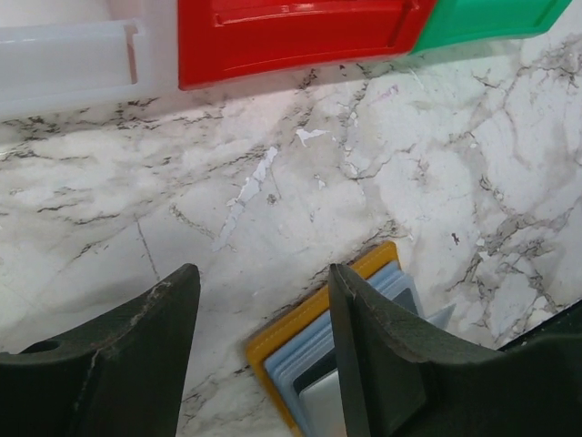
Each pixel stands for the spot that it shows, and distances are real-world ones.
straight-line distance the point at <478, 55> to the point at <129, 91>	9.3 in
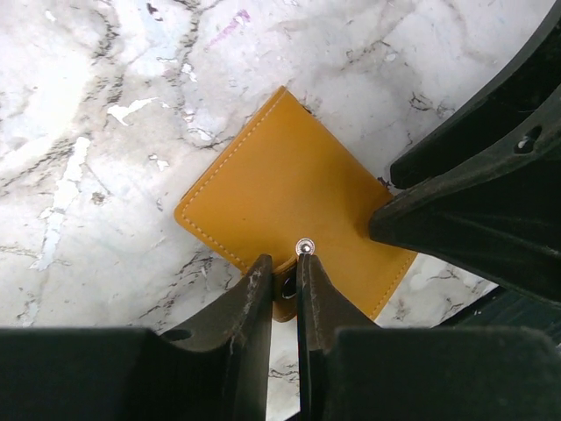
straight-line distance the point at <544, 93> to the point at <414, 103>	2.8 in
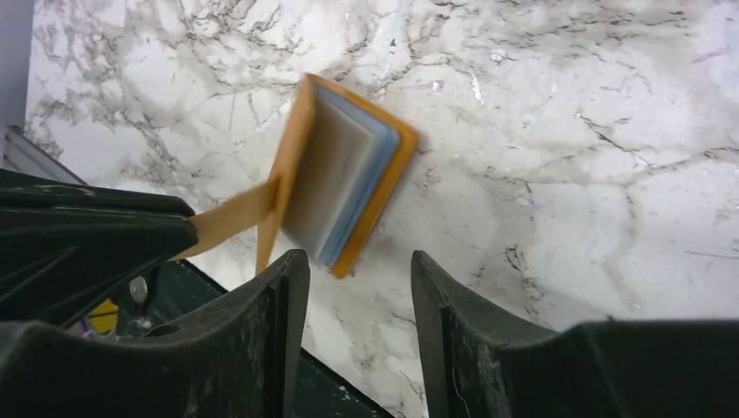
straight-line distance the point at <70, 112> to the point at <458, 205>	18.4 in
